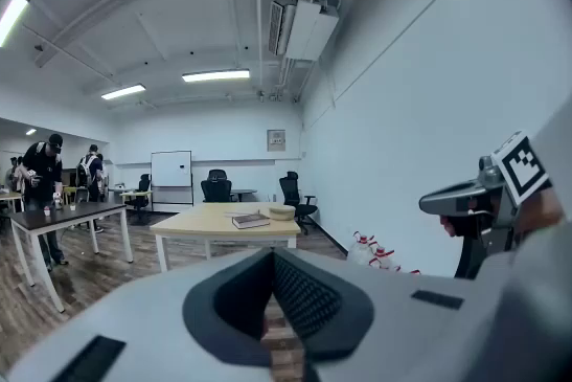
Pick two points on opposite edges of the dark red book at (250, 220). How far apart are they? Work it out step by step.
Physical size ≈ 23.1 cm
Edges: (233, 223), (268, 218)
Size in the image = √((268 − 233)² + (223 − 218)²) = 35 px
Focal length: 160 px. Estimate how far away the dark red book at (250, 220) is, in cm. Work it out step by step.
Depth = focal length × physical size ÷ size in the image = 160 × 23.1 ÷ 35 = 105.6 cm
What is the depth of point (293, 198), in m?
3.057
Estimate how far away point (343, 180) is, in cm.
200.9
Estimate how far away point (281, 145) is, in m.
3.923
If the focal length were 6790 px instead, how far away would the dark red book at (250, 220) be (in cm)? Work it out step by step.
Depth = focal length × physical size ÷ size in the image = 6790 × 23.1 ÷ 35 = 4481.4 cm
